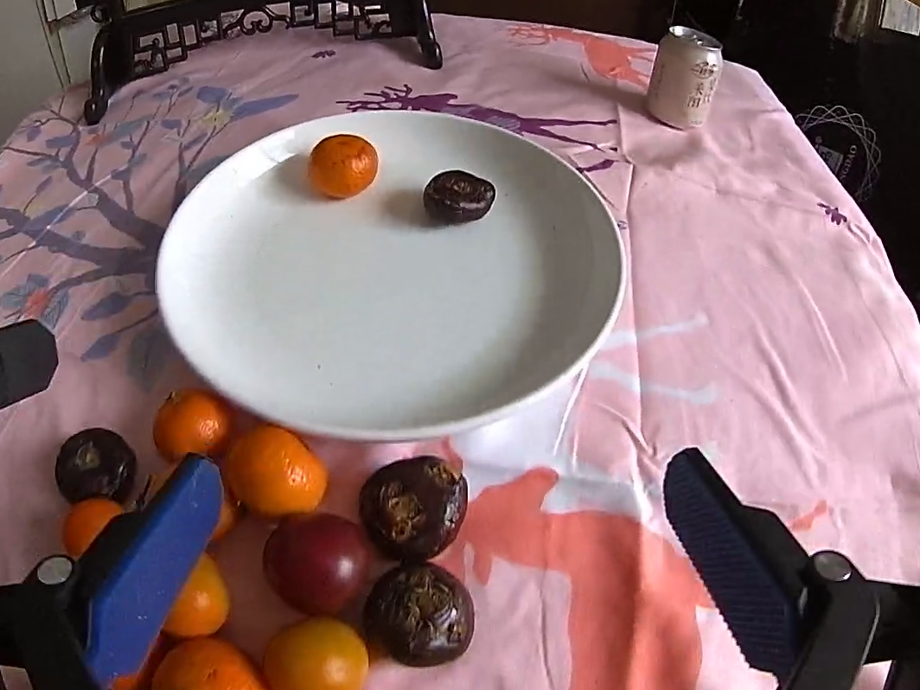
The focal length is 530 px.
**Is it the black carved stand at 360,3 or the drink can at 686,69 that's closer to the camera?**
the drink can

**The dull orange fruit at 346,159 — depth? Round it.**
12 in

